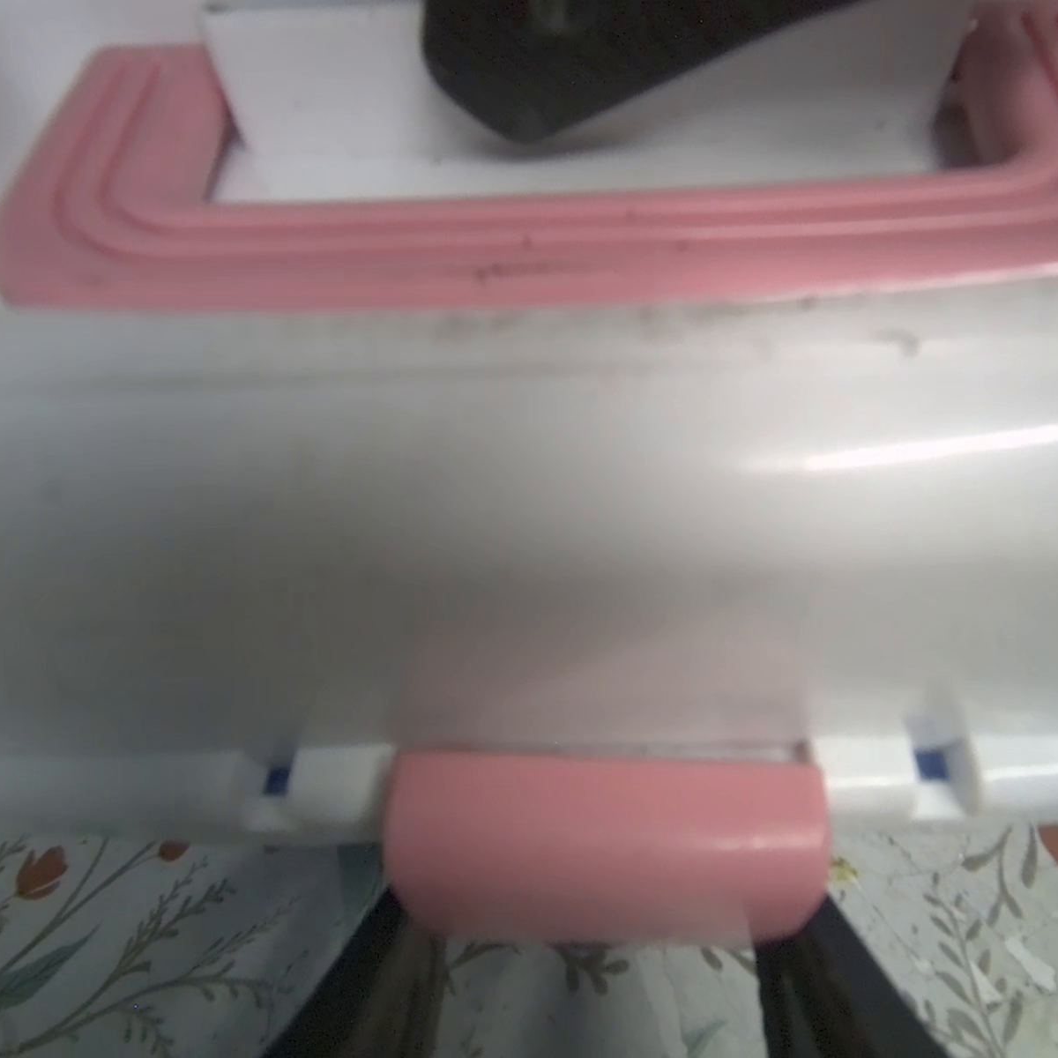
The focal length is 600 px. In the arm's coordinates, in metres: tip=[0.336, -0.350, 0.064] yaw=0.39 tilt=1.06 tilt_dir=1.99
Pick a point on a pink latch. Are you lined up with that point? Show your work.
Pink latch: at (603, 839)
Where the gripper would land, going straight down: (594, 873)
Error right in the image ≈ 0.003 m
Error up in the image ≈ 0.000 m
Image right, in the arm's axes = (cos(yaw), sin(yaw)) = (cos(0.39), sin(0.39)) = (0.925, 0.380)
Image up, in the arm's axes = (-sin(yaw), cos(yaw)) = (-0.380, 0.925)
Move = error right × image right + error up × image up = 0.003 × (0.925, 0.380) + 0.000 × (-0.380, 0.925) = (0.003, 0.001) m
New position = tip + move = (0.336, -0.350) + (0.003, 0.001) = (0.339, -0.349) m
Distance to move = √(0.003² + 0.001²) = 0.003 m
Lined up (within 0.02 m)? 0.003 < 0.02, so yes
